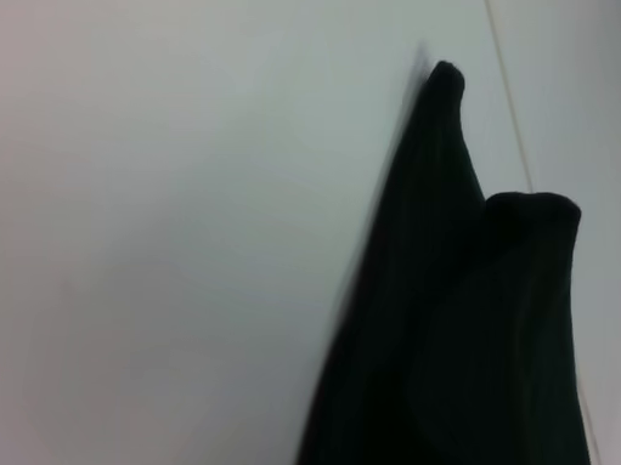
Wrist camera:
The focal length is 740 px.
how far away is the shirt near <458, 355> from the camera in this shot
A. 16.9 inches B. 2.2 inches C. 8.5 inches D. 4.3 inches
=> C
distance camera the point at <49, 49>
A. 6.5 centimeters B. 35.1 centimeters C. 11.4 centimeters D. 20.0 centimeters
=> C
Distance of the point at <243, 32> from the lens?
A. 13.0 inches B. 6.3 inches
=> B
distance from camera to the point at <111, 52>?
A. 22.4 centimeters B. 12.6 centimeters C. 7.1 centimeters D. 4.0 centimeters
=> B
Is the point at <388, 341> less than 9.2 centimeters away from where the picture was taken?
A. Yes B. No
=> B
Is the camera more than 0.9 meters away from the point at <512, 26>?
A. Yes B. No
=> B
